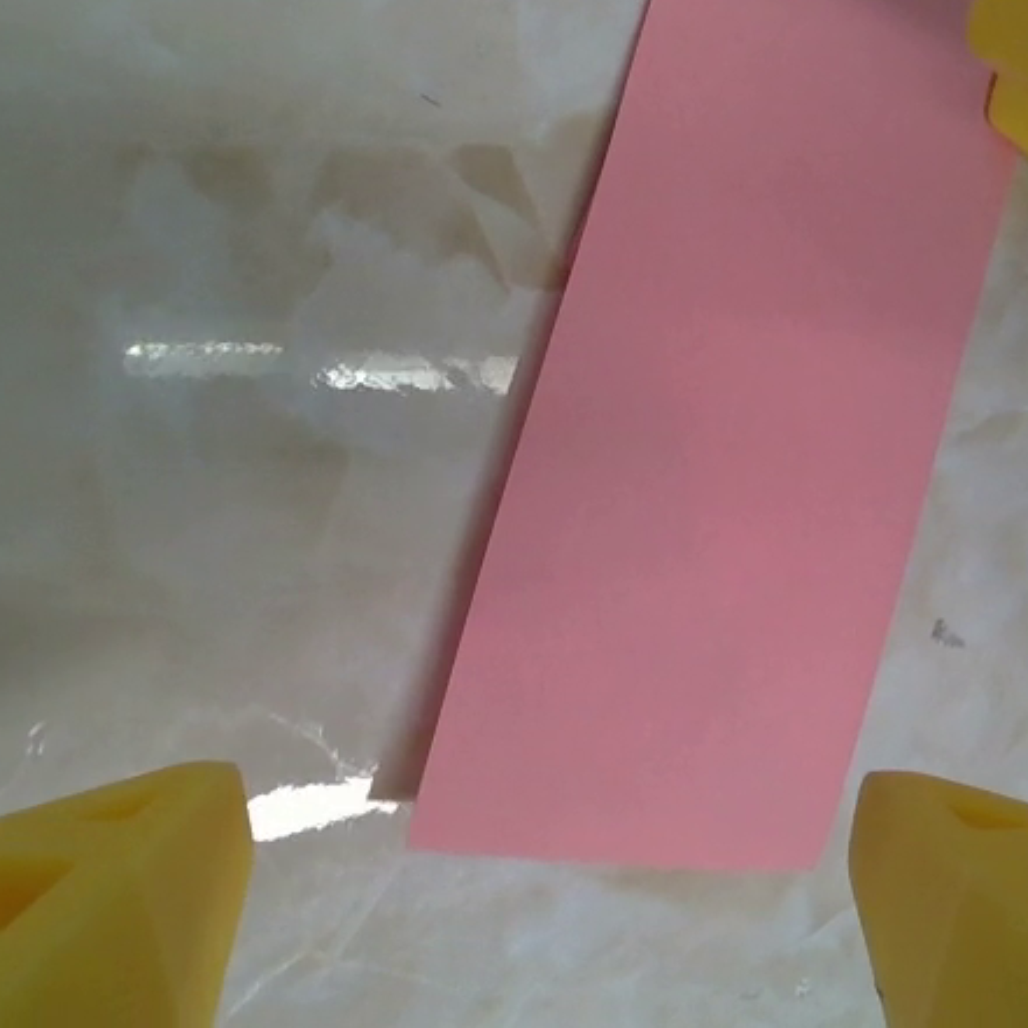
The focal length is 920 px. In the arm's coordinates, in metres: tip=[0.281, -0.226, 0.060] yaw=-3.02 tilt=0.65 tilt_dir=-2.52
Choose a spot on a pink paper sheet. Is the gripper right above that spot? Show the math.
Pink paper sheet: pixel (686, 597)
Going straight down, the gripper lands at: (369, 668)
Gap right in the picture: about 0.059 m
Gap up in the picture: about 0.002 m
Picture right, in the arm's axes = (cos(yaw), sin(yaw)) = (cos(-3.02), sin(-3.02)) = (-0.993, -0.121)
Picture up, in the arm's axes = (-sin(yaw), cos(yaw)) = (0.121, -0.993)
Move = gap right * picture right + gap up * picture up = 0.059 * (-0.993, -0.121) + 0.002 * (0.121, -0.993) = (-0.058, -0.009) m
Target = tip + move = (0.281, -0.226) + (-0.058, -0.009) = (0.223, -0.235) m
Length of the move = sqrt((-0.058)^2 + (-0.009)^2) = 0.059 m
Lined up (within 0.02 m)? 0.059 >= 0.02, so no
